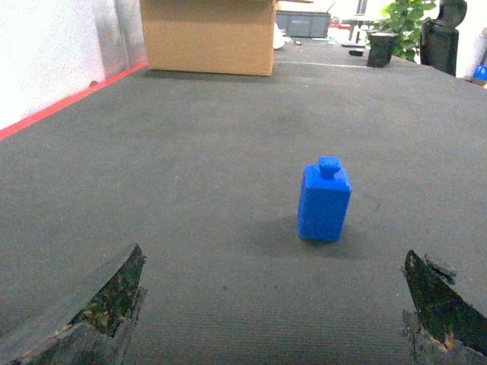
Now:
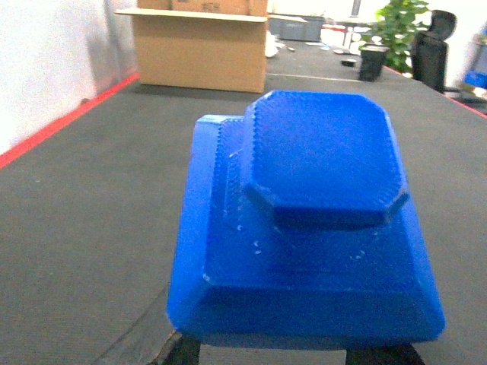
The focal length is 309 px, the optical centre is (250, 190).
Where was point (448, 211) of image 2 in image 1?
[469, 169]
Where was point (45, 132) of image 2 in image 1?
[55, 108]
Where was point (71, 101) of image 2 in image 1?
[81, 82]
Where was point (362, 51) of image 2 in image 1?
[371, 37]
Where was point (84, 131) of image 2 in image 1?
[94, 106]
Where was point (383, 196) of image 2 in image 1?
moved
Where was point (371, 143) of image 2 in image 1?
moved
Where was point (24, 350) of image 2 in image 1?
[35, 281]
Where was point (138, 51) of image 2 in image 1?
[146, 34]
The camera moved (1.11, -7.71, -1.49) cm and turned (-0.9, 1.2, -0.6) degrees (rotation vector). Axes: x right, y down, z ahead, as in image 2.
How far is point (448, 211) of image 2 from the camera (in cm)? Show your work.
Match in image 1: (469, 169)
Lens distortion: small
With the camera's turn undone = (469, 169) rotated by (0.9, -1.2, 0.6) degrees = (460, 167)
Disparity in y = 167 - 211 = -44 px
Pixels from centre = 167 - 190 = -23 px
Depth = (focal length * move down - pixels from centre * move ahead) / disparity = (309 * (-7.71) - (-23) * (-1.49)) / (-44) = (-2382.39 - 34.27) / (-44) = -2416.66 / (-44) = 54.9 cm
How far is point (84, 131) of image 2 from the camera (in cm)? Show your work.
Match in image 1: (94, 106)
Lens distortion: small
With the camera's turn undone = (94, 106) rotated by (0.9, -1.2, 0.6) degrees = (86, 98)
Disparity in y = 98 - 131 = -33 px
Pixels from centre = 98 - 190 = -92 px
Depth = (focal length * move down - pixels from centre * move ahead) / disparity = (309 * (-7.71) - (-92) * (-1.49)) / (-33) = (-2382.39 - 137.08) / (-33) = -2519.47 / (-33) = 76.3 cm
